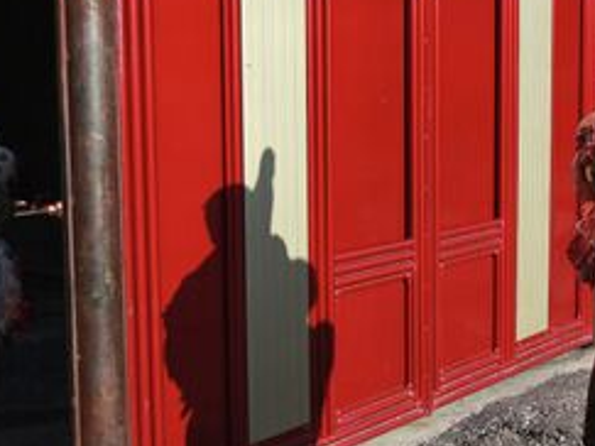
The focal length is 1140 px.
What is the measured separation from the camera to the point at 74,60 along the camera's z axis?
327cm

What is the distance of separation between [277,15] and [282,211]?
67cm

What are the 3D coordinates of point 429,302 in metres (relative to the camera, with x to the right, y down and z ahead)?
(0.54, 0.33, 4.66)

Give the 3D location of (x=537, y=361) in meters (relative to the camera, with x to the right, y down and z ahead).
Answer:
(1.14, 0.67, 5.41)

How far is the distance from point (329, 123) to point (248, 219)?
519mm

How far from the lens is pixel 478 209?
4923mm

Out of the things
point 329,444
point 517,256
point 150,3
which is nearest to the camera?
point 150,3

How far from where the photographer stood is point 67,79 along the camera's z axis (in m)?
3.28

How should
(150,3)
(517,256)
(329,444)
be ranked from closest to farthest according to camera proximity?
(150,3) → (329,444) → (517,256)

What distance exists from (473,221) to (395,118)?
0.73 m

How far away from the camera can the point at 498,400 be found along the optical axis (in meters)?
4.83

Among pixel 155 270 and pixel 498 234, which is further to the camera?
pixel 498 234

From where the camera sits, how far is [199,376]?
12.3 feet

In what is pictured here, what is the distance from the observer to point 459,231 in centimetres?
480

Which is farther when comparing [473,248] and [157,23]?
[473,248]

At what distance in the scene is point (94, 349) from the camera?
341 centimetres

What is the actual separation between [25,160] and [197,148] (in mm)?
13345

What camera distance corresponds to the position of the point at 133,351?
3.52 m

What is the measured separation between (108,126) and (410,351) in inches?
70.0

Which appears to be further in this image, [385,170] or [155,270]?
[385,170]

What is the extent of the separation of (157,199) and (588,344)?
3001mm

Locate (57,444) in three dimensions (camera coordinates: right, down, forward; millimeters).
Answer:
(-988, 925, 5119)

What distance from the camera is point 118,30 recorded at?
3.35 metres
